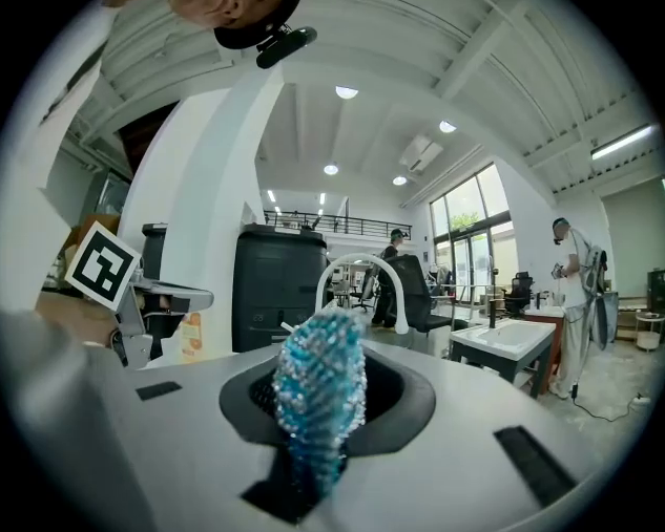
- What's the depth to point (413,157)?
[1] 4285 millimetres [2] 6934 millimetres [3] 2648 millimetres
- [1]
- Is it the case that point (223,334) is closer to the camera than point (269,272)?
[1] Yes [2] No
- [1]
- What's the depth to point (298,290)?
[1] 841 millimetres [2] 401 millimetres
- [1]
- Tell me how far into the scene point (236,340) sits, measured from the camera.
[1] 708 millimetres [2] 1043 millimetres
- [1]
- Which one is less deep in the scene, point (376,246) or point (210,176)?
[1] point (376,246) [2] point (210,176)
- [2]
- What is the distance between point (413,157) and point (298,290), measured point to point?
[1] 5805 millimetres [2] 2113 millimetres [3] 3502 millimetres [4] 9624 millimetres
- [1]
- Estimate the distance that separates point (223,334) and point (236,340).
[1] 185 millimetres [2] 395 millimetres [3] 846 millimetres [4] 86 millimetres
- [1]
